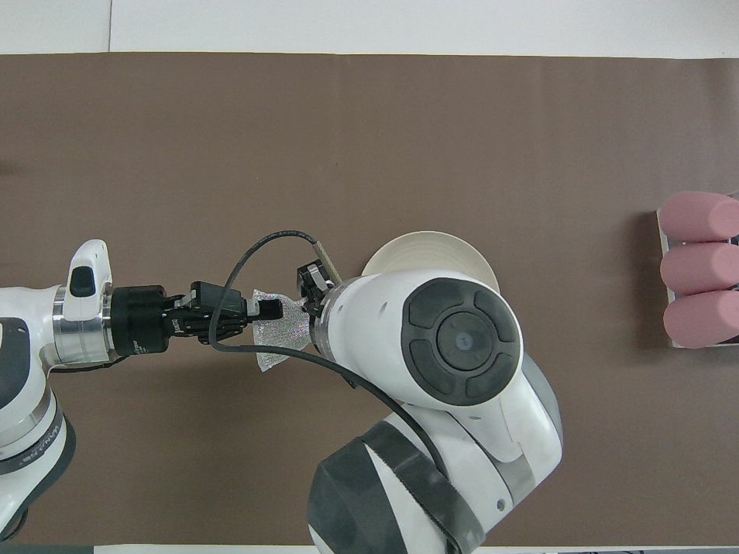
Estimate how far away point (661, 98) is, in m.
0.889
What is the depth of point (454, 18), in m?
0.914
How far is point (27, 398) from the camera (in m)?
0.476
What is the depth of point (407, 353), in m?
0.285
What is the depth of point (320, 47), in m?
0.903
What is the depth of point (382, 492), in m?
0.313
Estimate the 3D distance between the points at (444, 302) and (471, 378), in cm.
4.3
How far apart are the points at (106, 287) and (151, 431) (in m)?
0.355
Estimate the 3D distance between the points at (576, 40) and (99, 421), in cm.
100.2
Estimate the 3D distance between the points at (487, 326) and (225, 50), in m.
0.779
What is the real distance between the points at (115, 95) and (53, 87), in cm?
10.5
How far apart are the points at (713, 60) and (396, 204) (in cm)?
58.6
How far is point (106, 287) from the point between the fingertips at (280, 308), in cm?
18.7
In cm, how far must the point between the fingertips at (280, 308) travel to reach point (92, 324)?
19.6
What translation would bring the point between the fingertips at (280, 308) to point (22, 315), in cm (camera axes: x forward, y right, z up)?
-8.4, -24.6, -0.2
